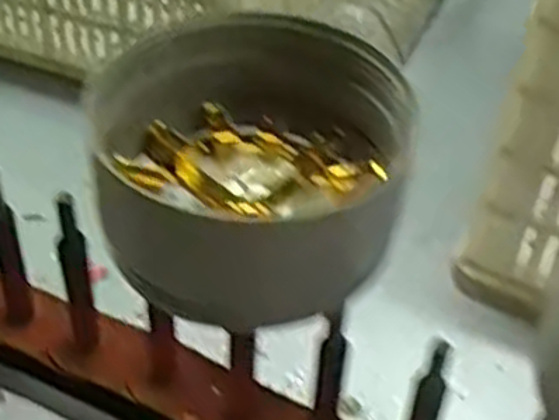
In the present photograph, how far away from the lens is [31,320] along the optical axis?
0.603 meters

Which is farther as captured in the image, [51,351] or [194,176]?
[51,351]

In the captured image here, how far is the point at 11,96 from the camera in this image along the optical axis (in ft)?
2.863

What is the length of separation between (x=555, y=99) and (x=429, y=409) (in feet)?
0.641

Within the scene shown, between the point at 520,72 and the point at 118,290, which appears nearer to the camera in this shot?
the point at 520,72

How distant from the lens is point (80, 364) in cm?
58.1

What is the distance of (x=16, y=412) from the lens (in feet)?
1.932

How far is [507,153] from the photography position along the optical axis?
0.581m

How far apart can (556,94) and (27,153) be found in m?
0.544

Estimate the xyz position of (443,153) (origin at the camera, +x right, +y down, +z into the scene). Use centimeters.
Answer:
(16.9, -5.8, 99.9)

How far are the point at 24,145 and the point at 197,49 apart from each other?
0.513m

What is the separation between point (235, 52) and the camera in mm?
450

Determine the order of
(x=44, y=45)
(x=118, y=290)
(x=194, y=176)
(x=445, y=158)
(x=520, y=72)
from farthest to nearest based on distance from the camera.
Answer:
(x=445, y=158)
(x=44, y=45)
(x=118, y=290)
(x=520, y=72)
(x=194, y=176)

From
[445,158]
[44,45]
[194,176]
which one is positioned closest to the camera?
[194,176]

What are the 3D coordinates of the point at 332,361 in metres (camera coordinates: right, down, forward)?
(0.027, 0.077, 0.488)

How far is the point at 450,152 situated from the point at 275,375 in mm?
461

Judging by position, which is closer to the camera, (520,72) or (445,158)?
(520,72)

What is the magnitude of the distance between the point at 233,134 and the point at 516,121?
18.6cm

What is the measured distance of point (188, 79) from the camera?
449 mm

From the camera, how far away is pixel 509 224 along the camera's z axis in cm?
61.0

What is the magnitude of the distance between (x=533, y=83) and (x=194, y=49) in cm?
21.1

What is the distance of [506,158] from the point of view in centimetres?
58.3

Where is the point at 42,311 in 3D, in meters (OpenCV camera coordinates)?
(-0.151, 0.064, 0.602)
